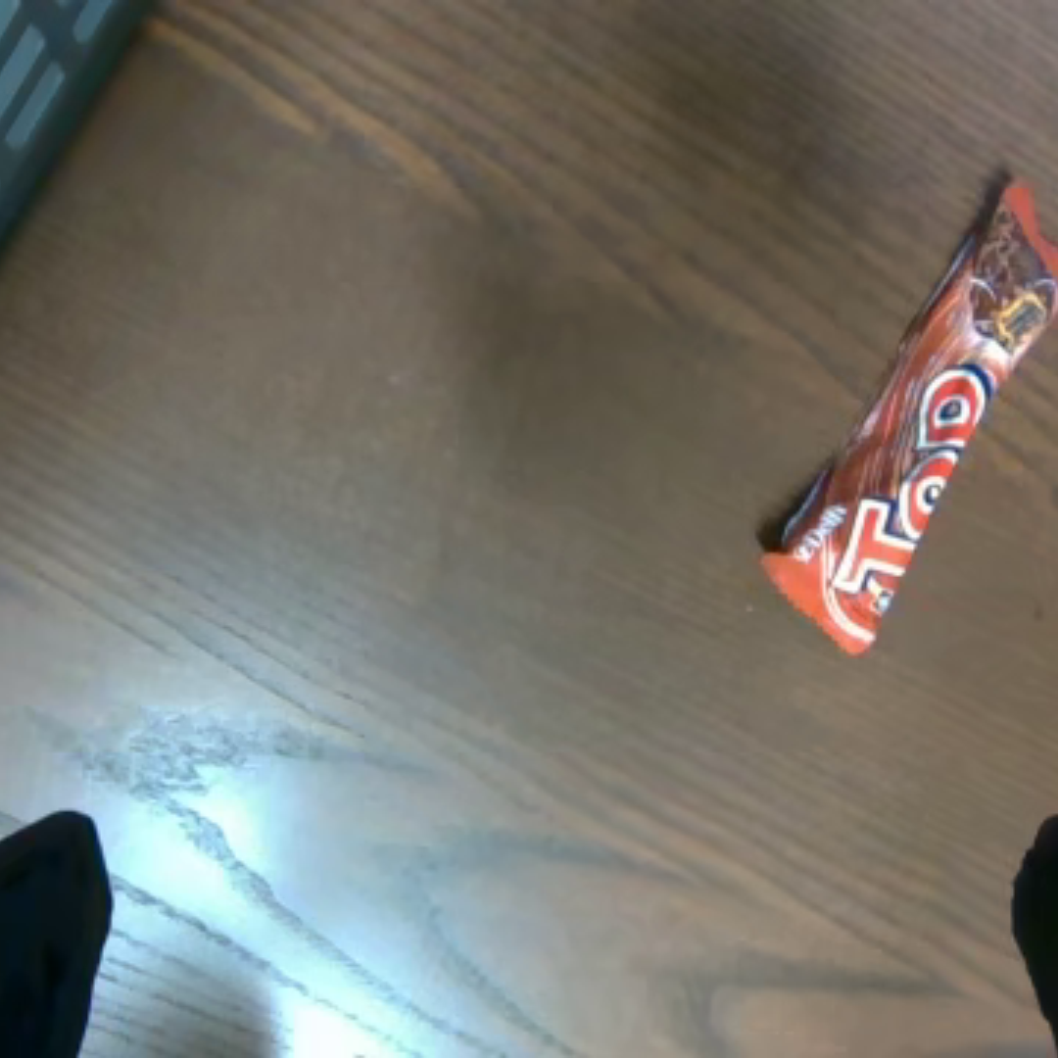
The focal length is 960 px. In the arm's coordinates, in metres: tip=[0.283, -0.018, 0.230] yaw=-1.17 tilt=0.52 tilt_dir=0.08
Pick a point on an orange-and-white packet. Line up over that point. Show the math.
Orange-and-white packet: pixel (856, 527)
Where the gripper would land: (434, 650)
Offset right in the picture ≈ 0.142 m
Offset up in the picture ≈ 0.044 m
Picture right, in the arm's axes = (cos(yaw), sin(yaw)) = (cos(-1.17), sin(-1.17)) = (0.390, -0.921)
Picture up, in the arm's axes = (-sin(yaw), cos(yaw)) = (0.921, 0.390)
Move = offset right × picture right + offset up × picture up = 0.142 × (0.390, -0.921) + 0.044 × (0.921, 0.390) = (0.096, -0.114) m
Target = tip + move = (0.283, -0.018) + (0.096, -0.114) = (0.379, -0.132) m
Length of the move = √(0.096² + (-0.114)²) = 0.149 m
Lined up to begin with (within 0.02 m)? 0.149 ≥ 0.02, so no
